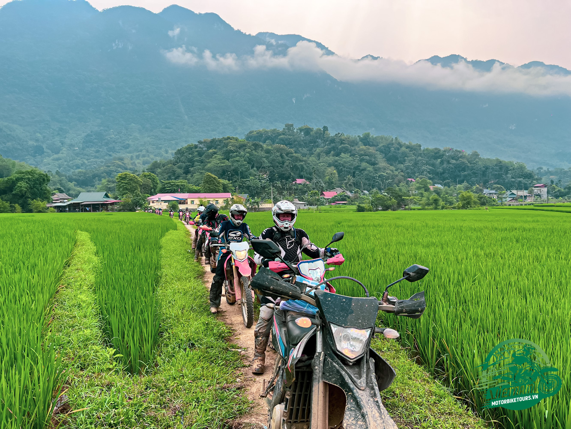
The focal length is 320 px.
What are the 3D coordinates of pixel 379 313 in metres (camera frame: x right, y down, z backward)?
(1.25, 1.31, -4.21)

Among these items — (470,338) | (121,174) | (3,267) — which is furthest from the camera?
(121,174)

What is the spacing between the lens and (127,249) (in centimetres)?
794

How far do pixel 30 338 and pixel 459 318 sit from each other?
3912 mm

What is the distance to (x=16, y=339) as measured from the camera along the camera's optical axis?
259cm

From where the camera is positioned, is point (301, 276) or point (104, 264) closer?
point (301, 276)

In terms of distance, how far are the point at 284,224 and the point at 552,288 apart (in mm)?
3458

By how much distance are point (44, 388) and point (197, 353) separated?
4.37 ft

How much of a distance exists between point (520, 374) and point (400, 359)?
1.03 metres

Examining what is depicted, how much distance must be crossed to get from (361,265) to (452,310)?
251 centimetres

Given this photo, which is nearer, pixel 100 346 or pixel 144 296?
pixel 100 346

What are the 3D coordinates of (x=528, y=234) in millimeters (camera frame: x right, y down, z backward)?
(7774, 650, -10164)

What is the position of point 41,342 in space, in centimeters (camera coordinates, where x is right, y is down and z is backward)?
(-202, 106, -263)

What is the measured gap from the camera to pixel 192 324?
3.90 m

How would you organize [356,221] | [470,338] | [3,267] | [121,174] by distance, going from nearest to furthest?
[470,338], [3,267], [356,221], [121,174]

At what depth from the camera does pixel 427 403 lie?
2.40 m

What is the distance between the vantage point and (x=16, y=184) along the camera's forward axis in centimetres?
4609

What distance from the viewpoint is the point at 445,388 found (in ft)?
8.32

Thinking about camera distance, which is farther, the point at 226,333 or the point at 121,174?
the point at 121,174

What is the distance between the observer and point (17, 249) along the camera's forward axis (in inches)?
275

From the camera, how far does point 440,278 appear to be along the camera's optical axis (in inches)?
183

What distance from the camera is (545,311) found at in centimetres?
315

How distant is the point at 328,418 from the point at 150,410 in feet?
4.80
